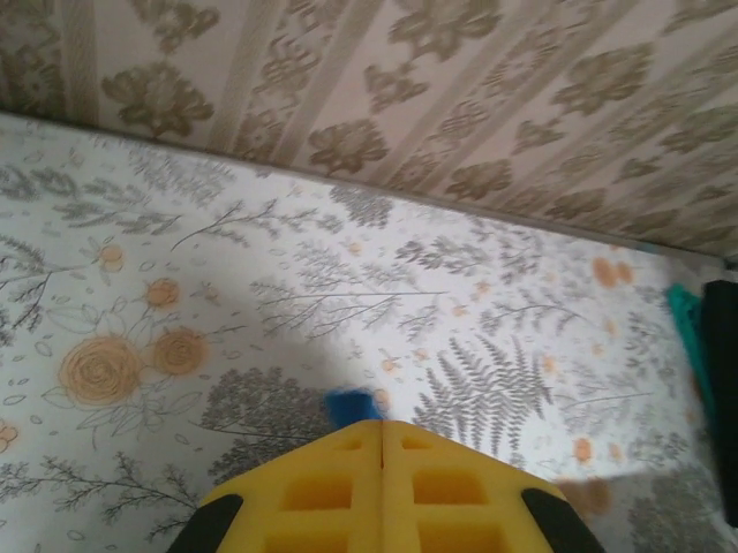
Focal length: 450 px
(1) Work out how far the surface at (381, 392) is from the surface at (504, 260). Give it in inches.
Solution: 7.7in
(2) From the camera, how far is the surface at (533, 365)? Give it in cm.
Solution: 41.1cm
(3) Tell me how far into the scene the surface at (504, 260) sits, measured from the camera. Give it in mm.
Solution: 443mm
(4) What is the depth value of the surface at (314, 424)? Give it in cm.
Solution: 29.8cm
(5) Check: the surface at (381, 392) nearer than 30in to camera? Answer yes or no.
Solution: yes
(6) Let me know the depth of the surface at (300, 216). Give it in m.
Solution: 0.350m
